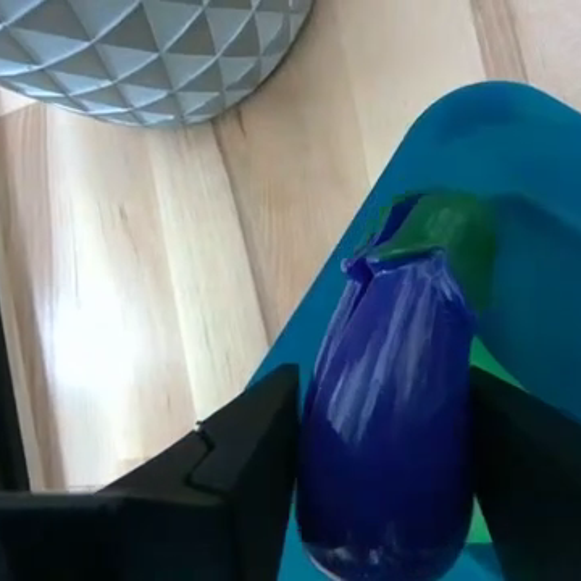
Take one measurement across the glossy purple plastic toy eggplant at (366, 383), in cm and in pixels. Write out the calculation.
Actual span ≈ 2.5 cm
Edge pixels: (312, 379), (466, 392)
Span in the image = √((466 − 312)² + (392 − 379)²) = 155 px
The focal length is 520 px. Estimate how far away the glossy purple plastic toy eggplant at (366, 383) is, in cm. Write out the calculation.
Distance = focal length × actual span ÷ span in the image = 520 × 2.5 ÷ 155 = 8.4 cm
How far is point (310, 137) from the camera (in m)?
0.189
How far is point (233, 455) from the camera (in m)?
0.066
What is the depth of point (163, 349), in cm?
21.3
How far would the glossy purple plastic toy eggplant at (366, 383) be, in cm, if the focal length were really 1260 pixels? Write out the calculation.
Distance = focal length × actual span ÷ span in the image = 1260 × 2.5 ÷ 155 = 20.3 cm
